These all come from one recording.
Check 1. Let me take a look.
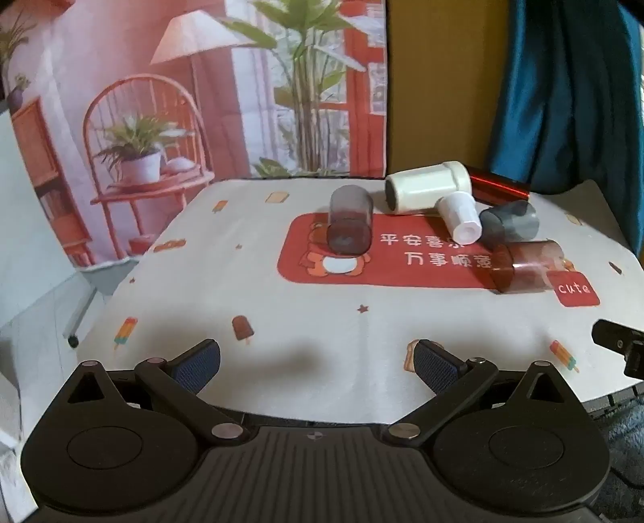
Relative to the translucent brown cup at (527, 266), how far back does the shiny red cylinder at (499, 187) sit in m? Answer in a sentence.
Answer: The depth of the shiny red cylinder at (499, 187) minus the depth of the translucent brown cup at (527, 266) comes out to 0.169 meters.
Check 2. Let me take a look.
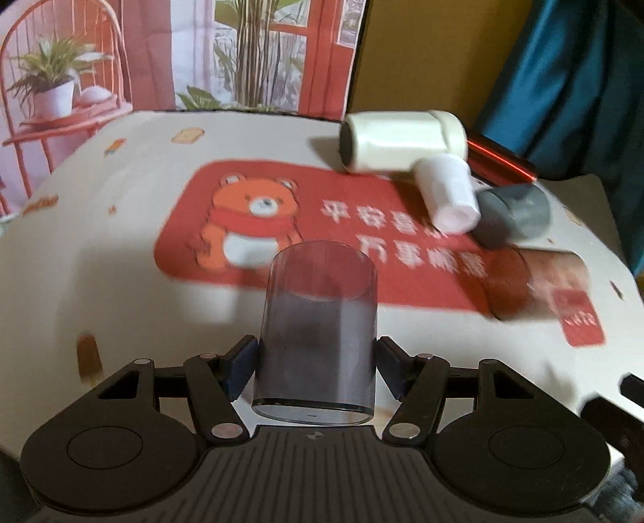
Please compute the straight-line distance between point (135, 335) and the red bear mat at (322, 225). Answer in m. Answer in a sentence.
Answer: Point (135, 335) and the red bear mat at (322, 225) are 0.180 meters apart.
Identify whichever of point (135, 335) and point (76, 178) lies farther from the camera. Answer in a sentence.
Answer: Of point (135, 335) and point (76, 178), the one sitting further away is point (76, 178).
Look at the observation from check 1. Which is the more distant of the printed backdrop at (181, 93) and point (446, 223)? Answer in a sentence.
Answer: Of the two, the printed backdrop at (181, 93) and point (446, 223), the farther is the printed backdrop at (181, 93).
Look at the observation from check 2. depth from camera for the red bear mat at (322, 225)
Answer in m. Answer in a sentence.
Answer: The red bear mat at (322, 225) is at a depth of 0.269 meters.
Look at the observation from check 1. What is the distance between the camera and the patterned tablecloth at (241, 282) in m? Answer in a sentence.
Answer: From the lens, the patterned tablecloth at (241, 282) is about 0.383 meters away.
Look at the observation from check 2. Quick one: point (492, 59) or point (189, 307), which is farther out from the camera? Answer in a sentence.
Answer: Between point (492, 59) and point (189, 307), the one that lies farther from the camera is point (492, 59).
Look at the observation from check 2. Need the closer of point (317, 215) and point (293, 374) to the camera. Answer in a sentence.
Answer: Looking at point (317, 215) and point (293, 374), the camera sits closer to point (293, 374).
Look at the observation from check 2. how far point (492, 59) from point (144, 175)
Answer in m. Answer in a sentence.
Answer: The real-world distance between point (492, 59) and point (144, 175) is approximately 0.540 meters.
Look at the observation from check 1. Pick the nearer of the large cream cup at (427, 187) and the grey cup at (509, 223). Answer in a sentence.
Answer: Comparing the large cream cup at (427, 187) and the grey cup at (509, 223), the smaller distance from the camera belongs to the grey cup.
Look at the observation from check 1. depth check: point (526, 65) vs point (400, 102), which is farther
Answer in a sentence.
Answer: In terms of distance to the camera, between point (526, 65) and point (400, 102) the larger belongs to point (400, 102).
